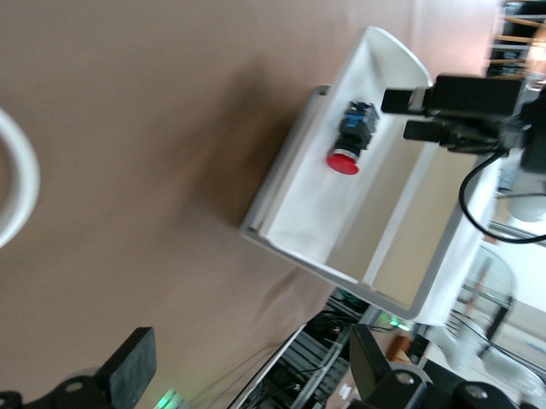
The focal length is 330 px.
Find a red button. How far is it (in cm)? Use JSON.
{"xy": [339, 162], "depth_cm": 41.8}
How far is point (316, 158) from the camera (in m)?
0.411
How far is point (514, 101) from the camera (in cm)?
28.7
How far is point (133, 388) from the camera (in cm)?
12.7
